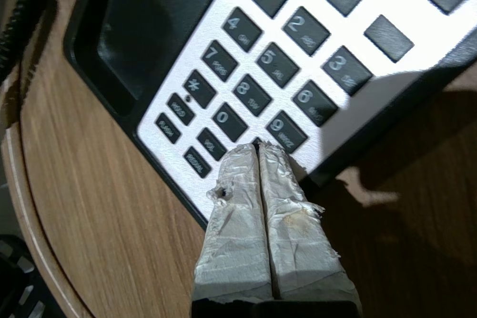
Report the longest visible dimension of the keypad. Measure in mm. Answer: Approximately 13 mm.
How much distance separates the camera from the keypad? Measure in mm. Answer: Depth: 114 mm.
